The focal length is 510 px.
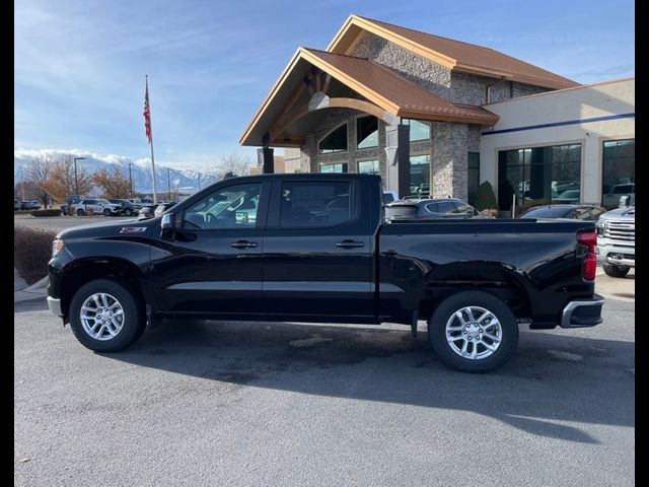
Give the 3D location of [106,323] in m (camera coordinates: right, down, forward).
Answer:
(-2.45, 0.90, 5.71)

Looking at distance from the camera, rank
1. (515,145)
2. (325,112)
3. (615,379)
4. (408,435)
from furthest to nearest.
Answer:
(325,112), (515,145), (615,379), (408,435)

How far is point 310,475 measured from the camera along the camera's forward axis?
3.22m

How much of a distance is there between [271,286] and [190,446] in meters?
2.07

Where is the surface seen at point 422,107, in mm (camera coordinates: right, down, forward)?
(3670, -5116, 18984)

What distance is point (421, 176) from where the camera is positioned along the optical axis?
23312mm

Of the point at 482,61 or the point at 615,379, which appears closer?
the point at 615,379

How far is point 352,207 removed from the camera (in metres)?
5.37

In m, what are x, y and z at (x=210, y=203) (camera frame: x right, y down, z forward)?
(-1.27, -0.44, 5.61)

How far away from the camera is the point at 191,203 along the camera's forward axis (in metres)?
5.57

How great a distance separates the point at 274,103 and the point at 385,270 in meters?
19.7

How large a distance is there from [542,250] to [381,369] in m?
1.99

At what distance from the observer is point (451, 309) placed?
16.6 ft

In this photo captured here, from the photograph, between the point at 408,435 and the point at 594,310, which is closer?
the point at 408,435

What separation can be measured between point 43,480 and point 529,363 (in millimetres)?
4549

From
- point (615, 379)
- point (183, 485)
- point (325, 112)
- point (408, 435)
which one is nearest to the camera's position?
point (183, 485)

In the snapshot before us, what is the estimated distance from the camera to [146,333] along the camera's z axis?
6.65 m

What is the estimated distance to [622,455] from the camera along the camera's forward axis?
3.45 m

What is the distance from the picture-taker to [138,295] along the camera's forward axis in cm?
573

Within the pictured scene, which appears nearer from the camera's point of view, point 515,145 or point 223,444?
point 223,444

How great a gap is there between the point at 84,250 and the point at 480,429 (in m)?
4.44

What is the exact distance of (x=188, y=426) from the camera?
154 inches

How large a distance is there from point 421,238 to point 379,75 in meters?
18.5
